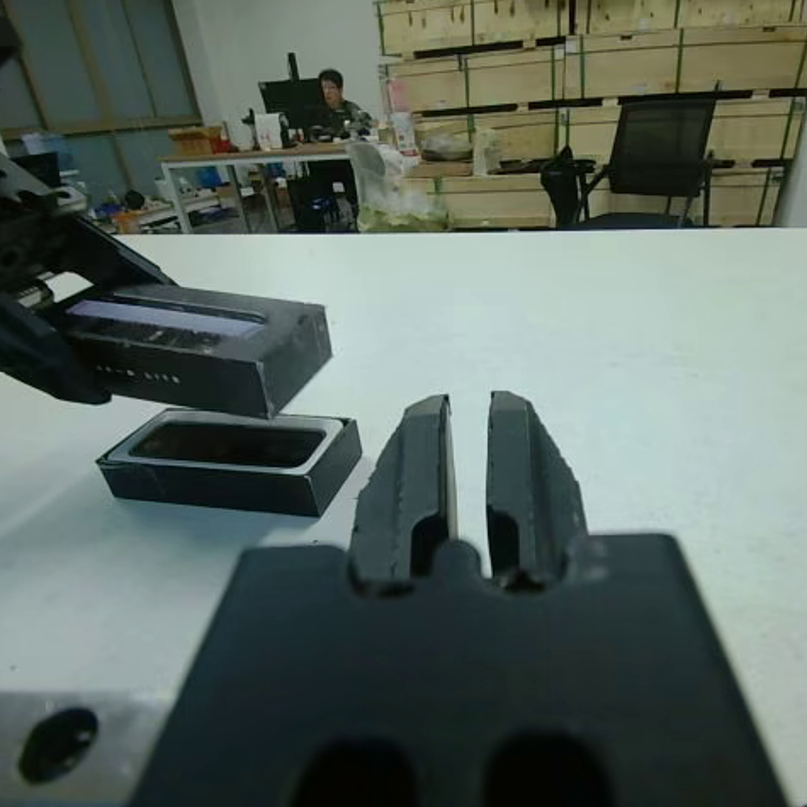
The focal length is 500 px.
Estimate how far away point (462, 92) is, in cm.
272.3
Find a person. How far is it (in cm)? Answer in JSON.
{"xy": [328, 94], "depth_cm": 354.8}
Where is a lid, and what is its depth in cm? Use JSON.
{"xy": [191, 349], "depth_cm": 19.5}
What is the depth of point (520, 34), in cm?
253.6
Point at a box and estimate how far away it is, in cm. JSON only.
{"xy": [225, 466], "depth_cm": 21.8}
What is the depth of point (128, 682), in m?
0.156
